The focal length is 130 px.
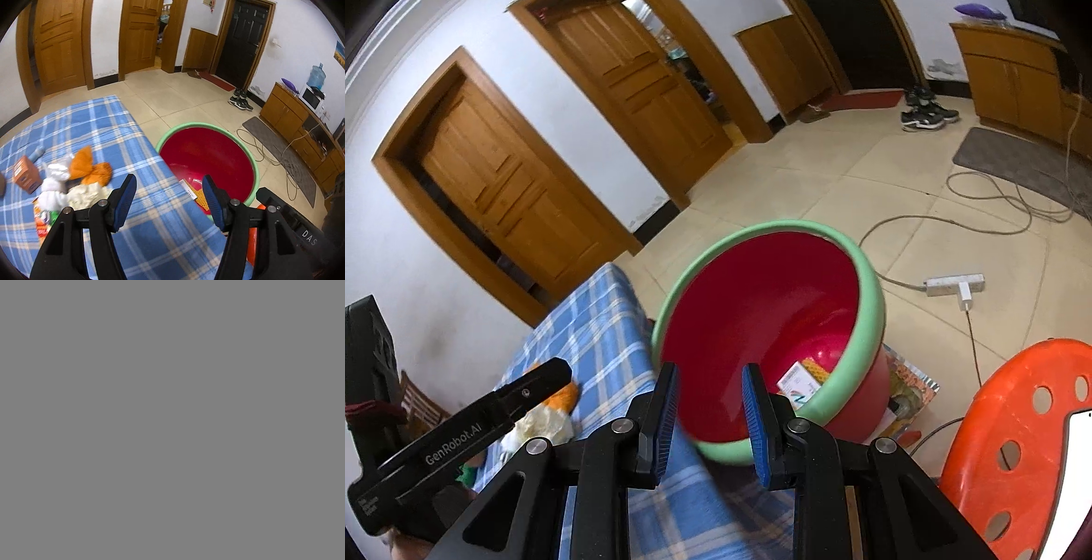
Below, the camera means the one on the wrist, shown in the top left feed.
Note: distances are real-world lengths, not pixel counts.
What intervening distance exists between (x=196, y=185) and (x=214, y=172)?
0.092 m

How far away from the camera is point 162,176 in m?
0.211

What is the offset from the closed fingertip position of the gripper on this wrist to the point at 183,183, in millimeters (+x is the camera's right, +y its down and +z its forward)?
(46, 112, 323)

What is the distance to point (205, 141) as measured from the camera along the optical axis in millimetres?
369

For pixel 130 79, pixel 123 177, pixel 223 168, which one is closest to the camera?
pixel 123 177

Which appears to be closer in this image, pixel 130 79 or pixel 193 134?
pixel 193 134

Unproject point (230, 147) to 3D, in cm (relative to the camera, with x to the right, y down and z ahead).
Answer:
(16.5, 1.3, 33.7)

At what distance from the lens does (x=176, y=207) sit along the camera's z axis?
7.03 inches

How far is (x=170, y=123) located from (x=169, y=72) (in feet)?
4.472

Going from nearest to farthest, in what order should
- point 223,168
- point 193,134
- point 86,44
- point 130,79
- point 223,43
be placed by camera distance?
point 193,134 → point 223,168 → point 86,44 → point 130,79 → point 223,43

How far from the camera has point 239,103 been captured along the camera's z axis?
1.562 metres

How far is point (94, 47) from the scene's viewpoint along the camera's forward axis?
41.36 inches

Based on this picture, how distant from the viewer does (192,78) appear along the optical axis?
6.649 ft

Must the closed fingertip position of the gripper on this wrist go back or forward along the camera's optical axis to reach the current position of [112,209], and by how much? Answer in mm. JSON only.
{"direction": "back", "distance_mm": 62}

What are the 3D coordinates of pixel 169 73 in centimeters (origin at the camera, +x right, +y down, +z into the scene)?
(-1.5, -116.9, 203.8)

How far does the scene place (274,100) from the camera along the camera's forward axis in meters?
1.233

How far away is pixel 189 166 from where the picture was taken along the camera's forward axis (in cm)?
45.9

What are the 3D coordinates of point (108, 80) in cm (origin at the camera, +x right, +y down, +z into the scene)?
(-83.1, -82.7, 151.2)

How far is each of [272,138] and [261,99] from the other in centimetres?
92.3

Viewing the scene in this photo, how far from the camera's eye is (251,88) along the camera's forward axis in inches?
74.50

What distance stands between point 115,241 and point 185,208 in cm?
11.4

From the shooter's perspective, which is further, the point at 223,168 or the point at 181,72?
the point at 181,72

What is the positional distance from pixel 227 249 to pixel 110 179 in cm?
19.4

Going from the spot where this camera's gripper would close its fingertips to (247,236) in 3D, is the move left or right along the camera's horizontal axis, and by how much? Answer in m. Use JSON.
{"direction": "right", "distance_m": 0.037}

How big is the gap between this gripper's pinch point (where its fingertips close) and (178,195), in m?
0.078

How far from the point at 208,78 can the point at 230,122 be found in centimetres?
134.5

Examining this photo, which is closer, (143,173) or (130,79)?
(143,173)
